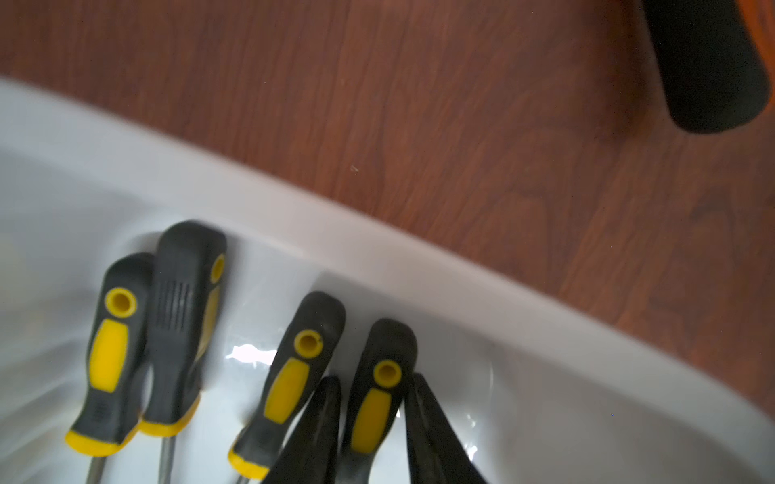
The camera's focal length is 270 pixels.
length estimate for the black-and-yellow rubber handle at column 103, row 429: 6.0 cm
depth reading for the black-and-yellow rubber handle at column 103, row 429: 8.0 cm
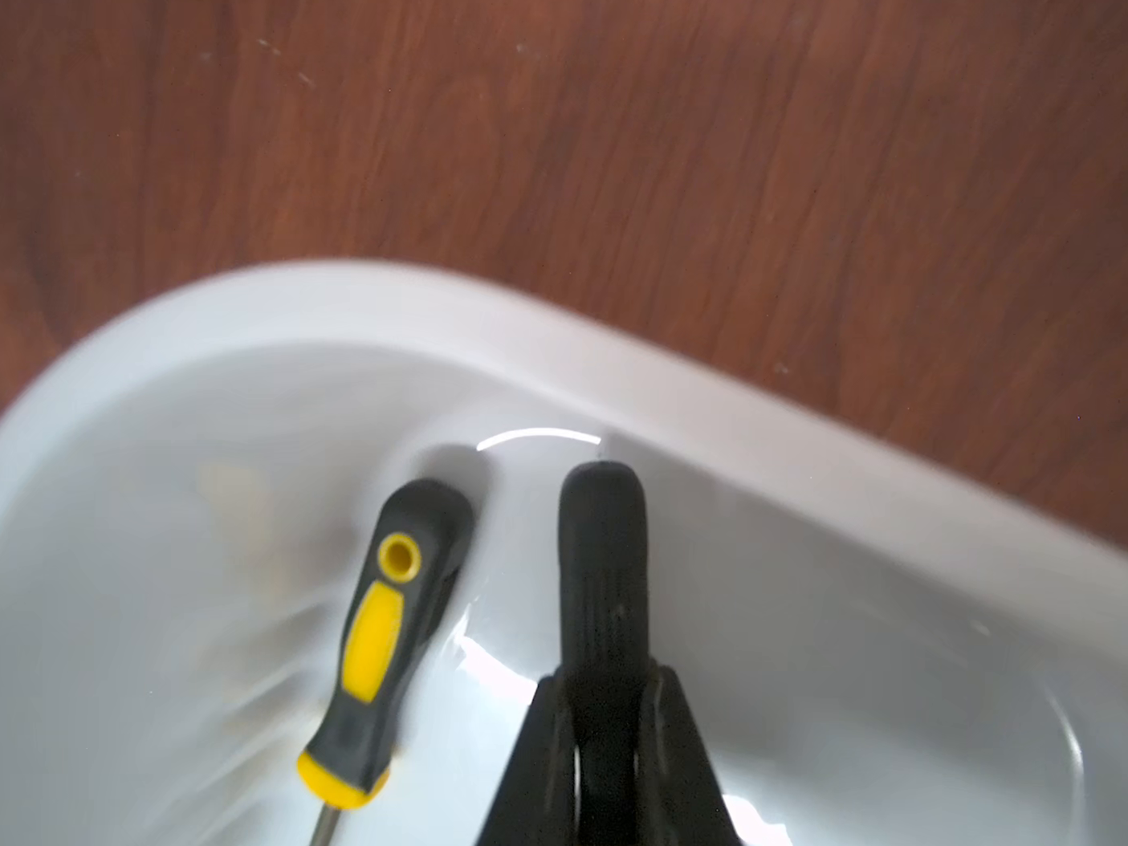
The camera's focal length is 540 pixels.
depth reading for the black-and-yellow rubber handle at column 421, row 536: 9.3 cm
